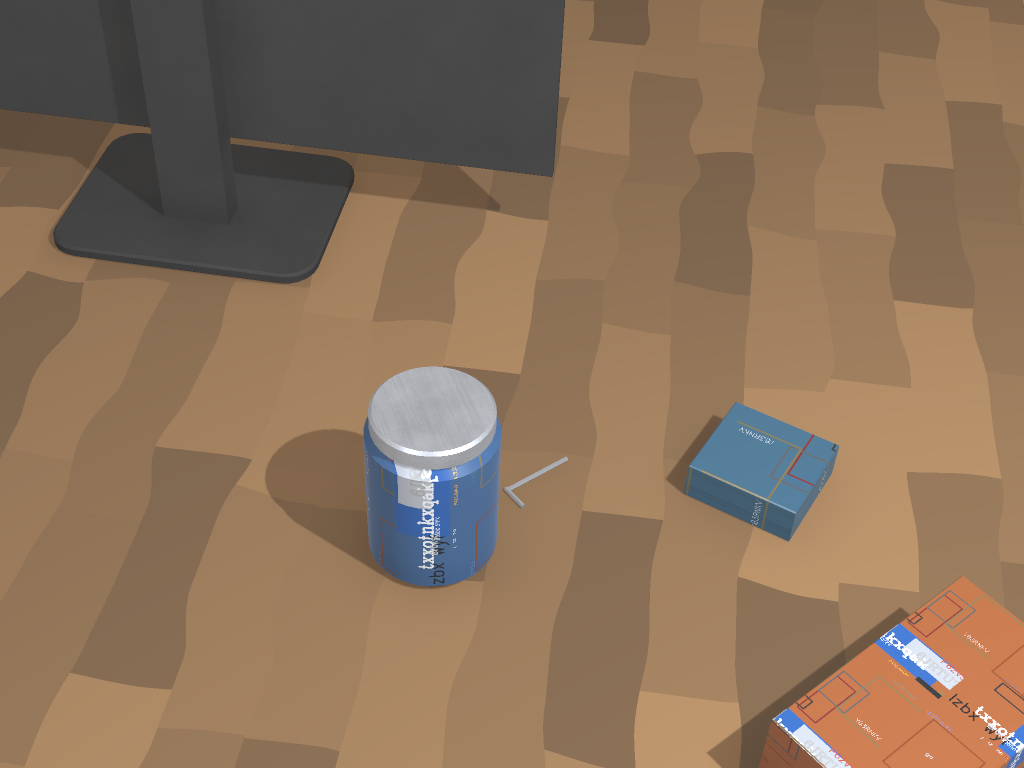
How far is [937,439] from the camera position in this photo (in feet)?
3.47

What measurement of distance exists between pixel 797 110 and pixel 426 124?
417 millimetres

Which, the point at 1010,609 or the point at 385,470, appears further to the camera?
the point at 1010,609

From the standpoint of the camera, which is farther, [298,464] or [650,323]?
[650,323]

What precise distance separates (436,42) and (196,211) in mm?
257

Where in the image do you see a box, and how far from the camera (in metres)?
(761, 470), 0.987 metres

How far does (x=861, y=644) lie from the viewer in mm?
920

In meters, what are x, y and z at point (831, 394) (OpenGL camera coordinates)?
(0.238, -0.008, -1.088)

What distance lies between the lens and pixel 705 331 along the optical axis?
1.14 metres

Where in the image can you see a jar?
(432,475)

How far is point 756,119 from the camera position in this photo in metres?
1.36

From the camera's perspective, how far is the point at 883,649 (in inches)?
32.98

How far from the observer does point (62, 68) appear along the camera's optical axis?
45.26 inches

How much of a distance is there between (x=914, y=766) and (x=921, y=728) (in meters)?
0.03

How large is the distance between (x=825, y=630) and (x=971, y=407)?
25.3 cm

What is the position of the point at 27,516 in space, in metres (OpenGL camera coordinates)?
(-0.323, -0.088, -0.973)

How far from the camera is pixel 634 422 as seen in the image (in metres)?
1.06

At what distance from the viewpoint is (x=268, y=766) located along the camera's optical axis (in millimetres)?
842

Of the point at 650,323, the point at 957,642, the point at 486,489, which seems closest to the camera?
the point at 957,642
